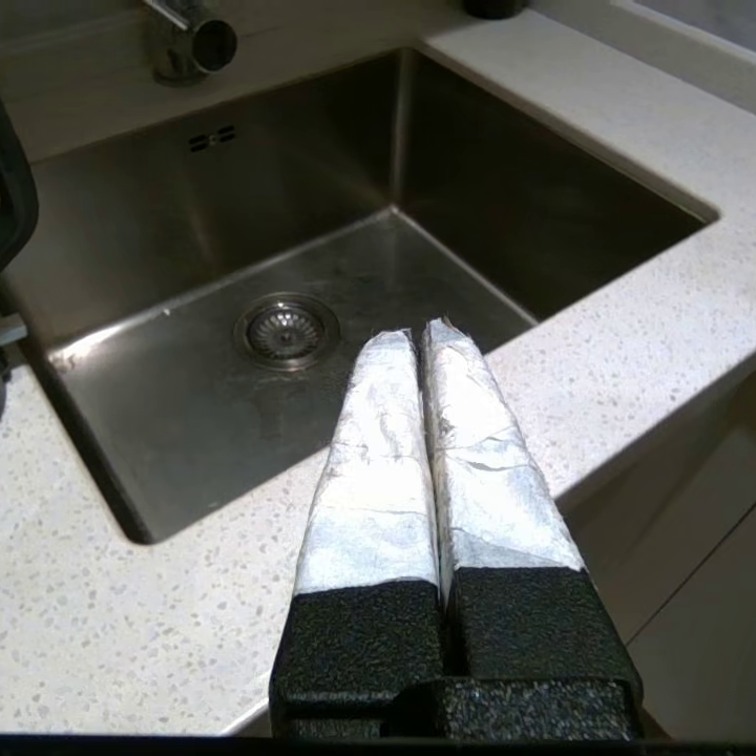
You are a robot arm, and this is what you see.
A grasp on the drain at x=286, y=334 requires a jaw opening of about 0.113 m.
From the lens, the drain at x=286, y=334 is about 0.744 m away.
